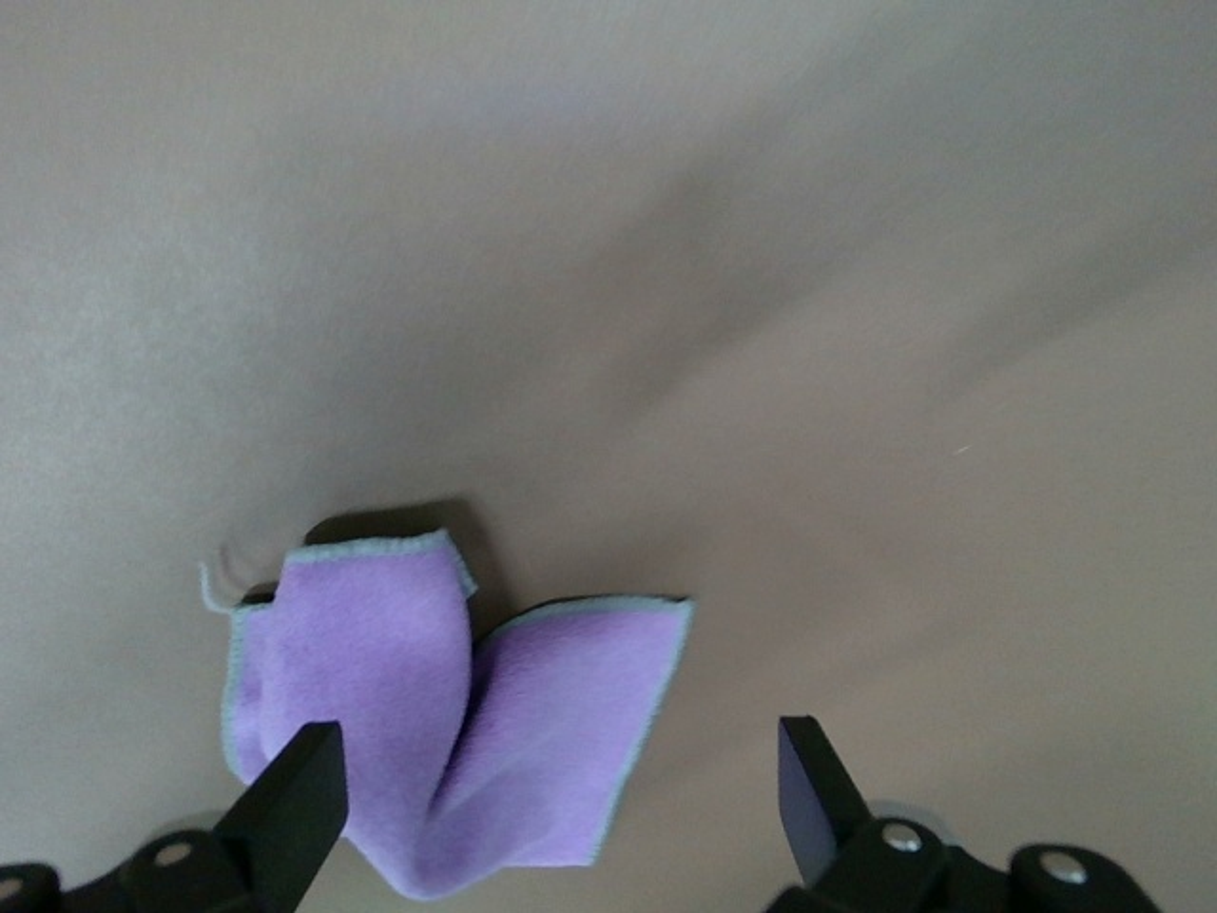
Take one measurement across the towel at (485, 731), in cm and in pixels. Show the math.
True size ≈ 16.7 cm
Edge pixels: (231, 660), (628, 772)
Size in the image = √((628 − 231)² + (772 − 660)²) = 412 px
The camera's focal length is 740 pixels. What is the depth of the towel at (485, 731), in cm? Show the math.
Distance = focal length × true size / size in the image = 740 × 16.7 / 412 = 30.0 cm
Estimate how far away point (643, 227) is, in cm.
20.8
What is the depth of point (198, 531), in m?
0.26
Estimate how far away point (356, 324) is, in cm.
22.1
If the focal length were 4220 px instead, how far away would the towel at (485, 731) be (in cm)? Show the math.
Distance = focal length × true size / size in the image = 4220 × 16.7 / 412 = 171.1 cm
